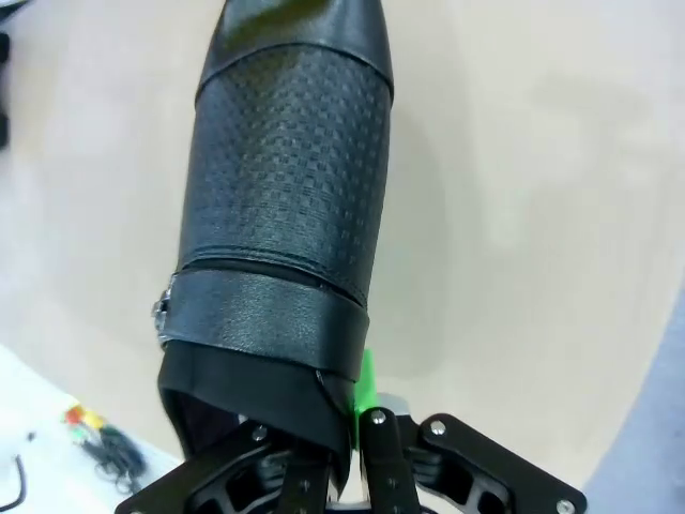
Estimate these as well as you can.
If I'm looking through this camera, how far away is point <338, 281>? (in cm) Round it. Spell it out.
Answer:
eleven centimetres
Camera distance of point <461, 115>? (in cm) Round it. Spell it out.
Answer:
twenty-two centimetres
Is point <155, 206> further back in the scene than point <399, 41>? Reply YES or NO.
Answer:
YES
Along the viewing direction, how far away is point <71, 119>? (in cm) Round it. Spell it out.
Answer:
thirty-two centimetres
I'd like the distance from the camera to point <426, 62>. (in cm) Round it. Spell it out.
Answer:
twenty-one centimetres
